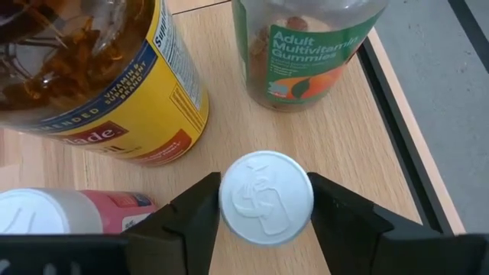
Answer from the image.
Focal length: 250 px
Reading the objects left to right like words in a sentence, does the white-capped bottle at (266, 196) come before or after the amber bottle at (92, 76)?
after
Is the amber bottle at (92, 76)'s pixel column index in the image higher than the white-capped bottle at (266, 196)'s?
no
